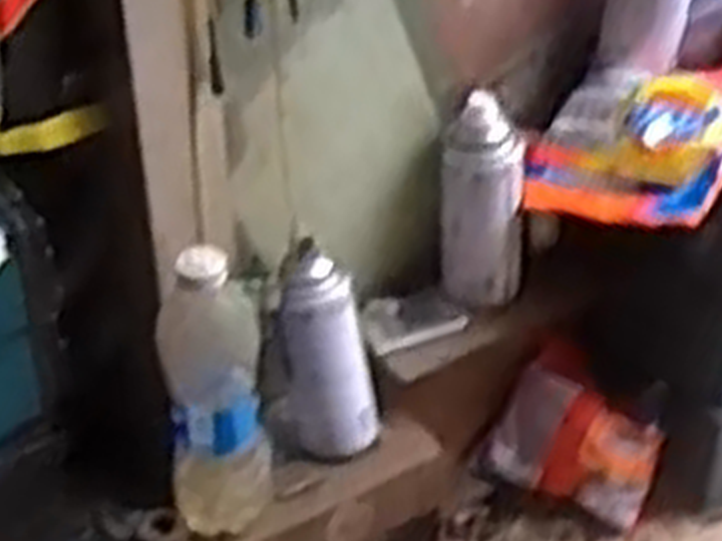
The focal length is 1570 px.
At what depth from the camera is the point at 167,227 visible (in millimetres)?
1033

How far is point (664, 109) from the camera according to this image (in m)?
1.170

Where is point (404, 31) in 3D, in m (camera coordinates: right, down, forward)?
(0.030, -0.169, 1.113)

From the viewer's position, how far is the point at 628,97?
118.2 centimetres

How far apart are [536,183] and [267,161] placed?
8.67 inches

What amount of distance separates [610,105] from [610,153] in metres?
0.042

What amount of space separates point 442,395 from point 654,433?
0.180 m

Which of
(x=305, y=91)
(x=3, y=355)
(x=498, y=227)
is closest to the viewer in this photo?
(x=3, y=355)

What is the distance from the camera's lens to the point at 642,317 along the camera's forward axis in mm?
1223

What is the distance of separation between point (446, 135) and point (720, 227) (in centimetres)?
20.5

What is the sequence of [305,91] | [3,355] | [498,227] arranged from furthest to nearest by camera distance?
[498,227], [305,91], [3,355]

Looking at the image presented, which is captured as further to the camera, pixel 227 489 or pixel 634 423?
pixel 634 423

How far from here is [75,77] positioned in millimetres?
963

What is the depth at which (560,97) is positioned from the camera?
1248 millimetres

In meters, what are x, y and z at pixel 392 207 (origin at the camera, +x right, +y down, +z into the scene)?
(0.023, -0.047, 1.177)

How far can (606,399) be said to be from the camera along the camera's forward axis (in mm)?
1272

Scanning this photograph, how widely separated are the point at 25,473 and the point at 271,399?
0.223 meters

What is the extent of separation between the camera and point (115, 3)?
0.939 meters

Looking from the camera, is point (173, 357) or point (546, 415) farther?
point (546, 415)

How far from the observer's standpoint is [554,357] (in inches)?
50.25

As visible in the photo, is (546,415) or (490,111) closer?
(490,111)

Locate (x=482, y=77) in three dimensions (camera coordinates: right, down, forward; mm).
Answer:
(91, -146, 1200)

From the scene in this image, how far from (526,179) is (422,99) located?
0.324 ft
